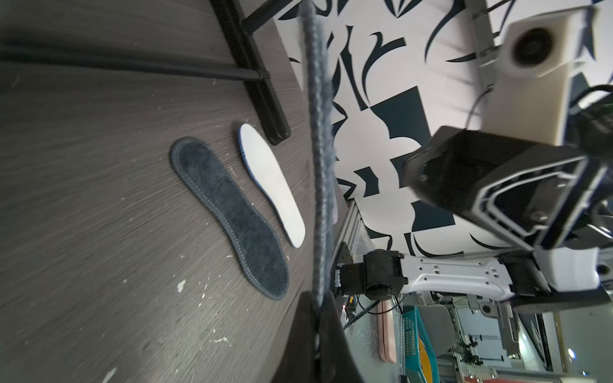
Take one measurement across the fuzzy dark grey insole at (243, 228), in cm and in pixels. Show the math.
True size ~ 26.0 cm
Endpoints: (182, 138), (286, 292)
Size in the image = sqrt((286 - 182)**2 + (292 - 138)**2) = 186 px
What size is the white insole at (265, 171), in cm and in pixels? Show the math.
True size ~ 23.0 cm
Endpoints: (241, 125), (302, 242)
Size in the image = sqrt((302 - 241)**2 + (242 - 125)**2) = 132 px
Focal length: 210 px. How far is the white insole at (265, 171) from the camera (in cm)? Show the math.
Depth = focal length * true size / size in the image = 210 * 23.0 / 132 = 36.6 cm
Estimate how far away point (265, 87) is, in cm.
39.4
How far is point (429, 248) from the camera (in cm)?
74.3
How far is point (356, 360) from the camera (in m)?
0.490
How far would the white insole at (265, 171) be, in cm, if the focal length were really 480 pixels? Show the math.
Depth = focal length * true size / size in the image = 480 * 23.0 / 132 = 83.6 cm
